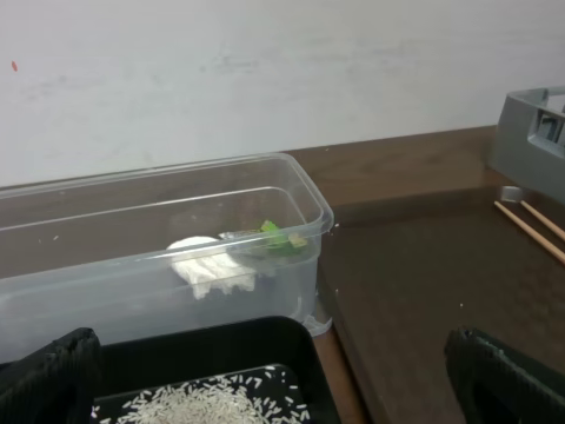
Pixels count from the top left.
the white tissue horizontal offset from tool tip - left by 4 centimeters
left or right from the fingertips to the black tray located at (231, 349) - left
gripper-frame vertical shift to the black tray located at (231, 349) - down by 13 centimeters
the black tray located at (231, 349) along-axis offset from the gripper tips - 13 centimeters
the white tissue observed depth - 26 centimeters
